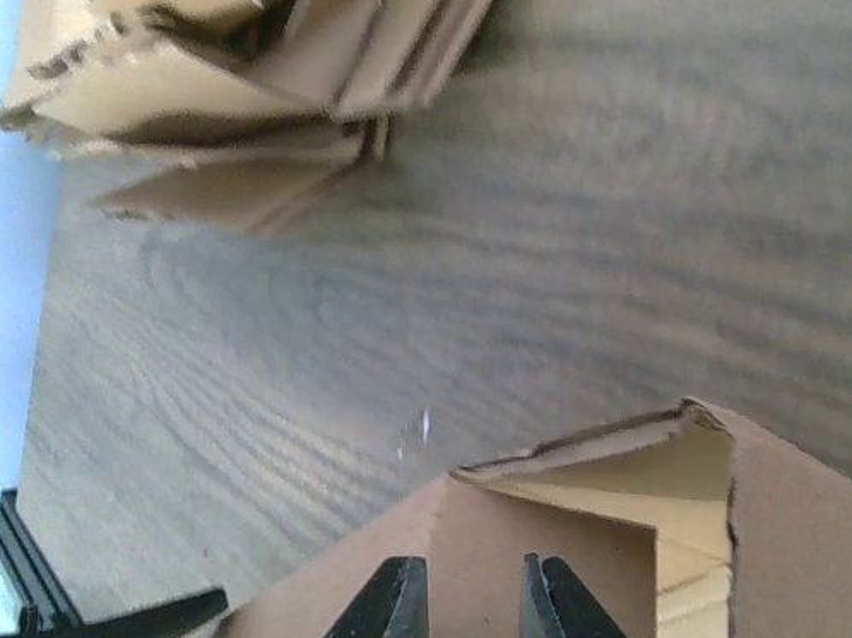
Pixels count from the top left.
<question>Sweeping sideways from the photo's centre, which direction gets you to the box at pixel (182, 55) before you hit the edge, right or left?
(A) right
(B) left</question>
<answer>B</answer>
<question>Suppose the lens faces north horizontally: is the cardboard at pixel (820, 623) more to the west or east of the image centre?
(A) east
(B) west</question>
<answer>A</answer>
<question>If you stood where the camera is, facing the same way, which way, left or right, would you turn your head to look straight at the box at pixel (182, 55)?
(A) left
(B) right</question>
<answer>A</answer>
